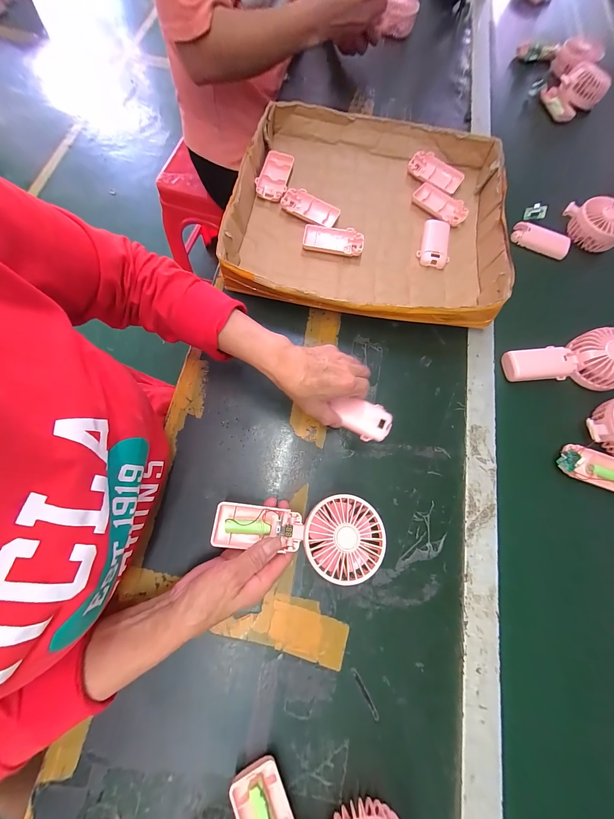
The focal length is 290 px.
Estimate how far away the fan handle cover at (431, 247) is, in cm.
47.3
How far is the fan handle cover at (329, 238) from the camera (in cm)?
46.3
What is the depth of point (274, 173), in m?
0.482
